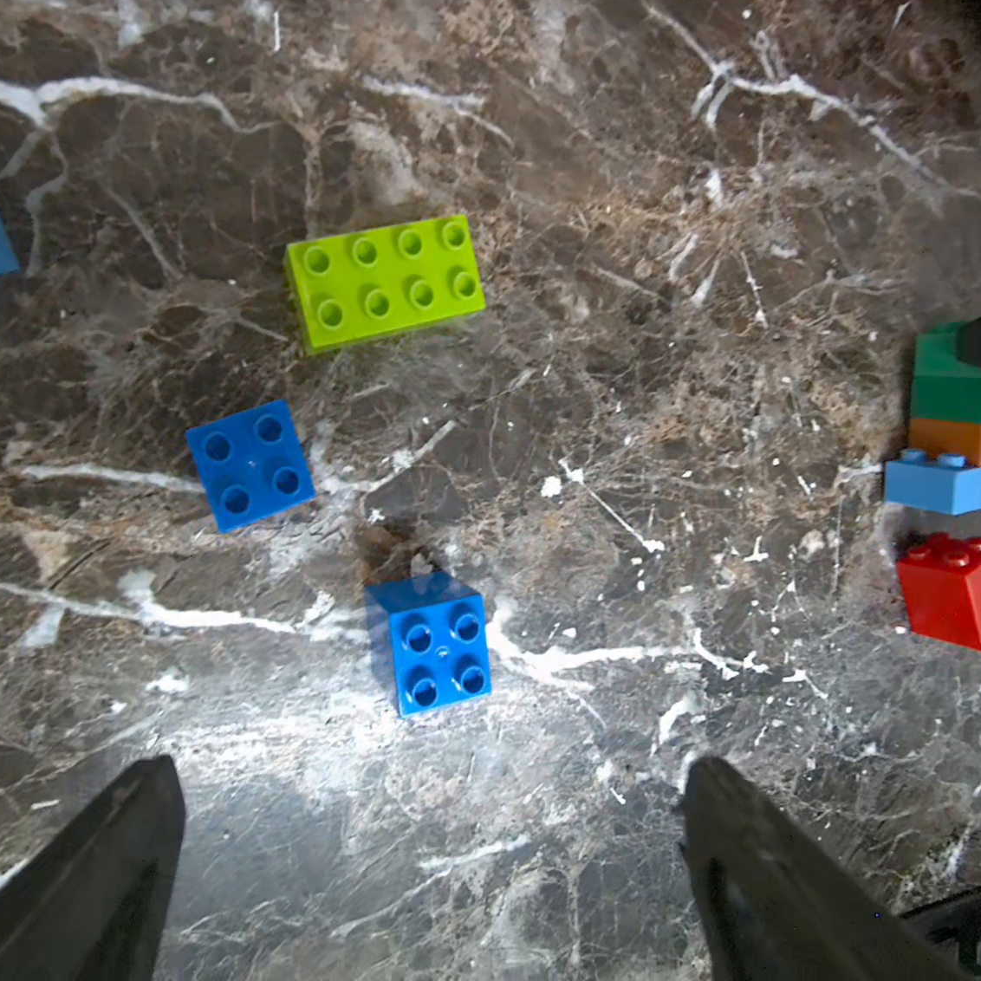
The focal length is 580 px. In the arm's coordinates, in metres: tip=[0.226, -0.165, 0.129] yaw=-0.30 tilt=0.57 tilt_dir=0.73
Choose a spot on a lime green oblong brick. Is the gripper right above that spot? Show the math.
Lime green oblong brick: at (378, 282)
Going straight down, the gripper lands at: (320, 613)
Gap right in the image ~ 0.017 m
Gap up in the image ~ 0.108 m
Image right, in the arm's axes = (cos(yaw), sin(yaw)) = (cos(-0.30), sin(-0.30)) = (0.955, -0.296)
Image up, in the arm's axes = (-sin(yaw), cos(yaw)) = (0.296, 0.955)
Move = gap right * image right + gap up * image up = 0.017 * (0.955, -0.296) + 0.108 * (0.296, 0.955) = (0.048, 0.098) m
New position = tip + move = (0.226, -0.165) + (0.048, 0.098) = (0.274, -0.067) m
Distance to move = sqrt(0.048**2 + 0.098**2) = 0.109 m
Lined up (within 0.02 m)? 0.109 >= 0.02, so no
